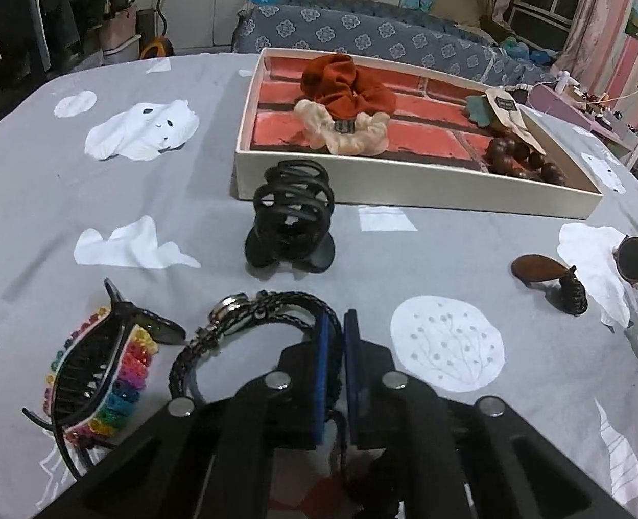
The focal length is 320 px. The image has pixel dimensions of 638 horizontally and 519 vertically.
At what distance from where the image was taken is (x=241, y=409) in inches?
2.70

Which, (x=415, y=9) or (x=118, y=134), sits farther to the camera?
(x=415, y=9)

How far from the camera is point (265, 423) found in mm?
65

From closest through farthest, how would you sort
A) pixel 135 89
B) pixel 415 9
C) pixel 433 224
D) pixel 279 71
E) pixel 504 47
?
pixel 433 224 → pixel 135 89 → pixel 279 71 → pixel 504 47 → pixel 415 9

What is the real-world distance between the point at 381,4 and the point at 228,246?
11.258 ft

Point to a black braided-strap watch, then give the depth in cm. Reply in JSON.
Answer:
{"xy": [252, 311], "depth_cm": 13.4}

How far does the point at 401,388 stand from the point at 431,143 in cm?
24.7

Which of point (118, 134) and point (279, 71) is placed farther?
point (279, 71)

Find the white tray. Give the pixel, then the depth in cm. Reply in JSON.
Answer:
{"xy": [384, 180], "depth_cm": 18.1}

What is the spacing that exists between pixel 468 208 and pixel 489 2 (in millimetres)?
3743

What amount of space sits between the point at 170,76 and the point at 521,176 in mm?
387

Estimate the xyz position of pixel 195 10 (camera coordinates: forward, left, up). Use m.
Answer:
(2.231, 1.287, 2.438)

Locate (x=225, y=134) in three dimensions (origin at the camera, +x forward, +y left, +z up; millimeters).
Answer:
(226, 75, 97)

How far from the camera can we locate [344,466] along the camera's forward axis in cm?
10.1

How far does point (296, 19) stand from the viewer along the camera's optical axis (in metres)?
1.048

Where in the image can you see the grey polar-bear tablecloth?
(52, 188)

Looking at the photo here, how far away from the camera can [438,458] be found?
50 millimetres

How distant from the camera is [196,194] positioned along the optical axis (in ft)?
0.591

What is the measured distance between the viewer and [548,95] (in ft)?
4.146

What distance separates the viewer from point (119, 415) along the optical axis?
0.092 m
